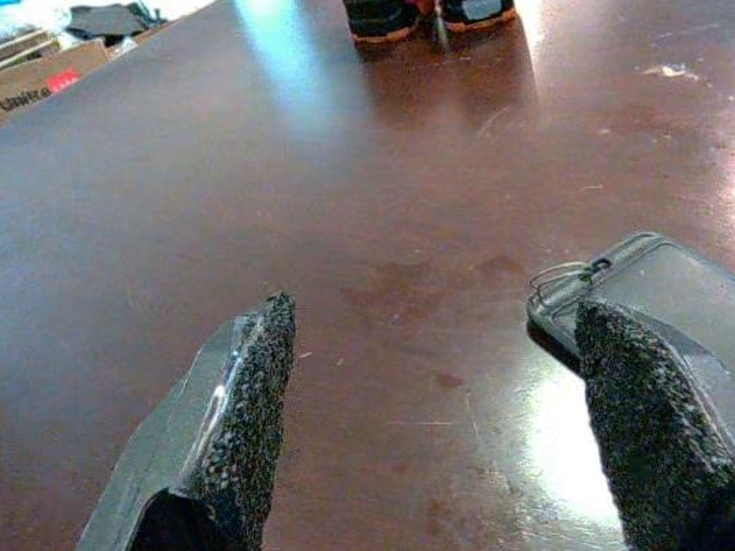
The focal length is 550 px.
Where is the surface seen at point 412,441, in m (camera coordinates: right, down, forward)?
(0.013, 0.050, 0.168)

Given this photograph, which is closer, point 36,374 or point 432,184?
point 36,374

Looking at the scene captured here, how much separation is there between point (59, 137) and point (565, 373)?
0.44m

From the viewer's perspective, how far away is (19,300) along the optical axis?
0.917ft

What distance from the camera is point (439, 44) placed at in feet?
1.34

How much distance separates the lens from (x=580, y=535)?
13.7 centimetres

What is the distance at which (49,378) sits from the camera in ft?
0.75

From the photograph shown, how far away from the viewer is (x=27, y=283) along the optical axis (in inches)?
11.43

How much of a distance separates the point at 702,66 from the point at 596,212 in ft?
0.48

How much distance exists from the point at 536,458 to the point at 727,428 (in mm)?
88

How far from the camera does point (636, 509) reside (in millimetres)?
86

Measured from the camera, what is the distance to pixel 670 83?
0.29 meters

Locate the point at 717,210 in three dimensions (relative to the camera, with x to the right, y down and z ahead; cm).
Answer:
(13.6, -2.5, 20.9)

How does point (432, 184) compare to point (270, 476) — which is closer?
point (270, 476)

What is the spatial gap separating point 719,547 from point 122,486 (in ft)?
0.25

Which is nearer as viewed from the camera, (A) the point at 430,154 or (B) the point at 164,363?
(B) the point at 164,363

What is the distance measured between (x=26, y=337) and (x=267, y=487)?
0.21 m

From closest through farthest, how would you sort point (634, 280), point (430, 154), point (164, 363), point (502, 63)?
point (634, 280) → point (164, 363) → point (430, 154) → point (502, 63)

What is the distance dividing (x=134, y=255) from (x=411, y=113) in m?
0.18

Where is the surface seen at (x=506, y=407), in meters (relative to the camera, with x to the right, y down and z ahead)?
(0.042, 0.040, 0.168)

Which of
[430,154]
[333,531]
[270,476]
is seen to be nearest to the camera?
[270,476]

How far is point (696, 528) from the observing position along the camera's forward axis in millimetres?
71

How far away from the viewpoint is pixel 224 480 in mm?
72
